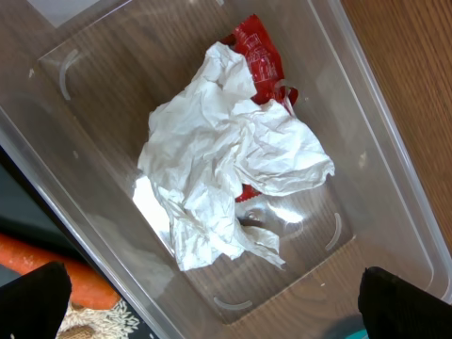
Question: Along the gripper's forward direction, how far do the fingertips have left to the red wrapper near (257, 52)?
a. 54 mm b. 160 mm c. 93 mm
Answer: b.

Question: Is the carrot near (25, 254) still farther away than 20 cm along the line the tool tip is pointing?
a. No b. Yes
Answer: a.

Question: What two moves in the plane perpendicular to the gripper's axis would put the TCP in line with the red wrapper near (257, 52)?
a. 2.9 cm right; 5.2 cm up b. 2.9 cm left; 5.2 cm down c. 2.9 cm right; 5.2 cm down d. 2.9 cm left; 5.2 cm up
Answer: a.

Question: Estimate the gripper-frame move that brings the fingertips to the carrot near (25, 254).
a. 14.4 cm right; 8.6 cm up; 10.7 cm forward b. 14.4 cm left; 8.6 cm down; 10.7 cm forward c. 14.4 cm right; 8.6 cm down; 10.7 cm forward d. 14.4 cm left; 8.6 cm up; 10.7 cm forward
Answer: b.

